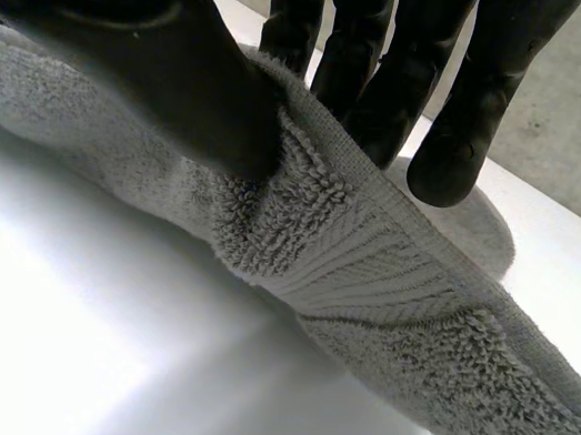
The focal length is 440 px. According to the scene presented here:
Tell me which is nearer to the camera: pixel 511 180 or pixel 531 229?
pixel 531 229

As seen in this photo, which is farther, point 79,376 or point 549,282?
point 549,282

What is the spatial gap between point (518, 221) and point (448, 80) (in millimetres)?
280

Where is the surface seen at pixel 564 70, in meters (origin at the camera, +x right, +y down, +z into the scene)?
(0.379, -0.204, 0.583)

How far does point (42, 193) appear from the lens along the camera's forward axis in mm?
253

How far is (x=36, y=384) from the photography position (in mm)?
178

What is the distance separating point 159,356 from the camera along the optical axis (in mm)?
208

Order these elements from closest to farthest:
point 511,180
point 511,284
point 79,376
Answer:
point 79,376 → point 511,284 → point 511,180

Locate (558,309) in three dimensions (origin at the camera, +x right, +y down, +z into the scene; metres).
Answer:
(0.242, 0.083, 0.386)

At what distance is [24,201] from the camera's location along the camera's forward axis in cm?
24.6

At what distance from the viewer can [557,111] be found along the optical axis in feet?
1.973

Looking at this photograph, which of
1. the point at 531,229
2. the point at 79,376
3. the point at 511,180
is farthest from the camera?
the point at 511,180

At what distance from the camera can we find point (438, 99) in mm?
701

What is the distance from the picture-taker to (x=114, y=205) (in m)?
0.264

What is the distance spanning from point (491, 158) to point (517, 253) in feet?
0.913

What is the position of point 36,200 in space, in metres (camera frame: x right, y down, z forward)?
(-0.142, -0.010, 0.248)

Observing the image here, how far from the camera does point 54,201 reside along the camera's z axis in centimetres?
25.2

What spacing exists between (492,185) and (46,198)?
52.9 centimetres

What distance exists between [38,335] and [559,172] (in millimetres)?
670

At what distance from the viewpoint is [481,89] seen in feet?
0.380

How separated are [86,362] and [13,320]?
3.7cm

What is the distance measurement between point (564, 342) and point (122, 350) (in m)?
0.336

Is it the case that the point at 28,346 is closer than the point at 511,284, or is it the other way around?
the point at 28,346
